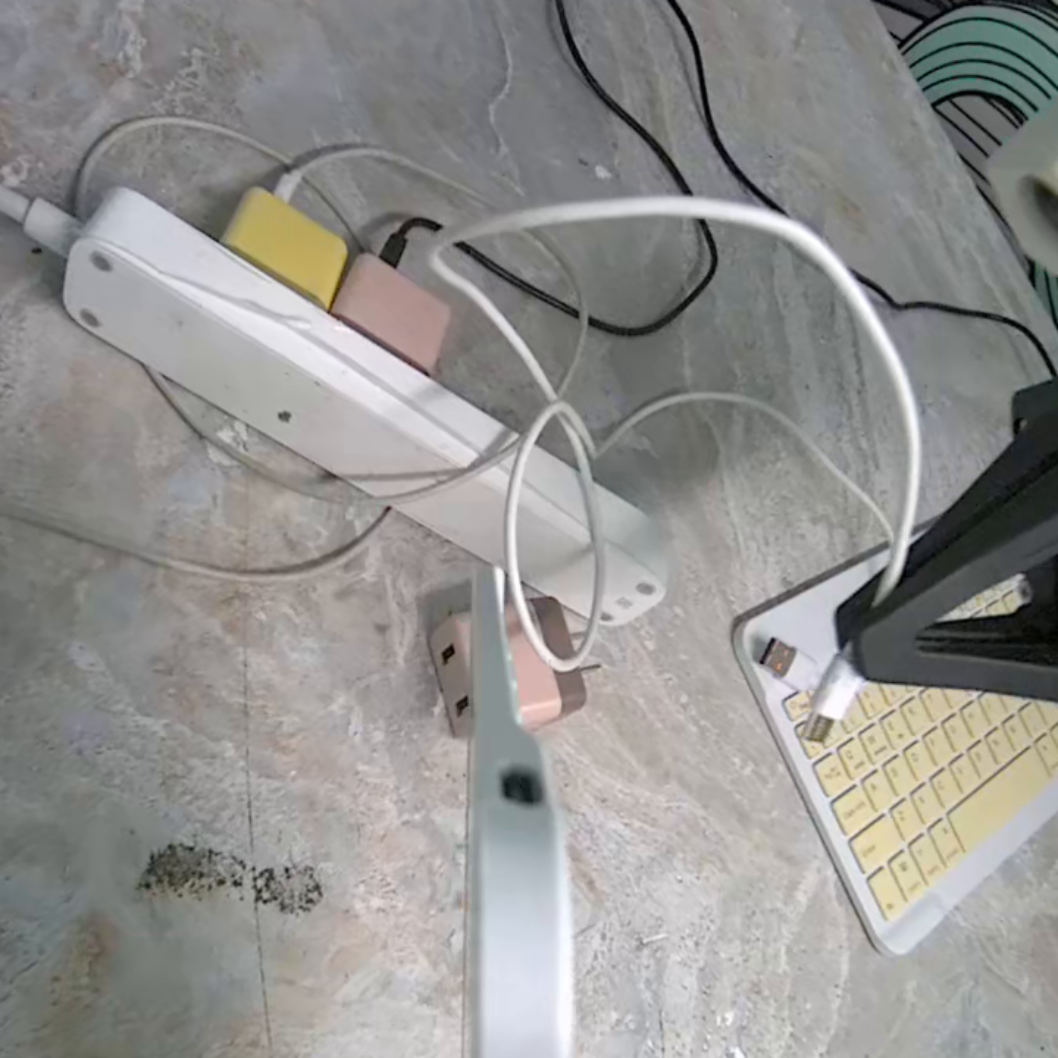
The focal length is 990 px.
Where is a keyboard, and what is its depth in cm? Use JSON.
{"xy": [944, 773], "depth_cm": 46.6}
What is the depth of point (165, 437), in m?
0.342
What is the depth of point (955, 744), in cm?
47.5
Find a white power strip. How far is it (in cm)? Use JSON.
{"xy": [169, 296], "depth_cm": 30.8}
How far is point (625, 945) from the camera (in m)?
0.365
